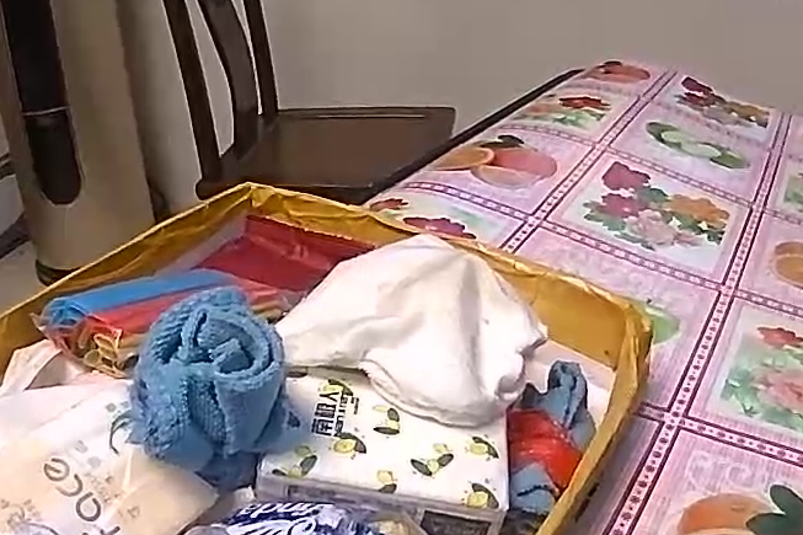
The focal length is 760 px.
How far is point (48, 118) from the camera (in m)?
1.762
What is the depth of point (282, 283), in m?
0.348
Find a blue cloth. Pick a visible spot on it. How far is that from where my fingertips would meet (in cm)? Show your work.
Where the fingertips would meet: at (353, 532), depth ~ 12.9 cm
Blue cloth: at (207, 389), depth ~ 19.7 cm
Ahead = object depth - fingertip depth = 19.7 - 12.9 = 6.8 cm
Right of the fingertips ~ -3.8 cm
Down from the fingertips ~ -1.9 cm
Distance = sqrt(ahead**2 + right**2 + down**2) = sqrt(6.8**2 + (-3.8)**2 + (-1.9)**2) = 8.0 cm
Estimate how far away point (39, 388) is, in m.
0.233
